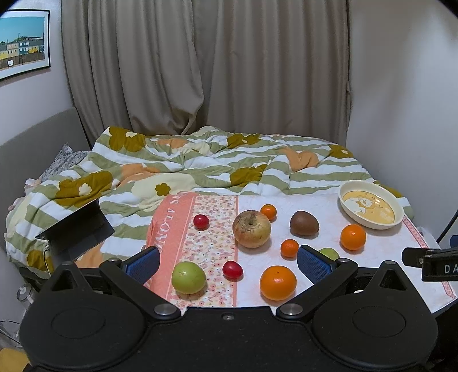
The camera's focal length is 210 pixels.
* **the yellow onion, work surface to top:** 5.9 centimeters
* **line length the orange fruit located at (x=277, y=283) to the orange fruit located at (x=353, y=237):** 19.8 centimeters
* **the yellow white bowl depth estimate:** 48.0 centimeters
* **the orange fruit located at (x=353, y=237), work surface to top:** 4.2 centimeters
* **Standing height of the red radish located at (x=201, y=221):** 2.2 centimeters
